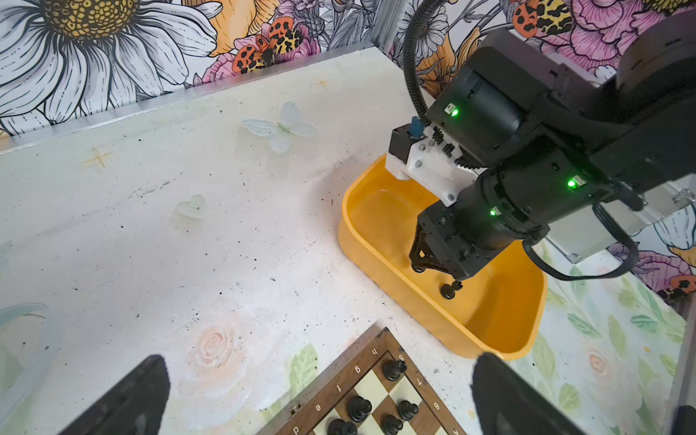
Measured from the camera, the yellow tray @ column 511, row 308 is 16 inches away.
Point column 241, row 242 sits 15 inches from the camera.
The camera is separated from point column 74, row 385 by 10 inches.
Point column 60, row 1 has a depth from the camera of 12 inches.
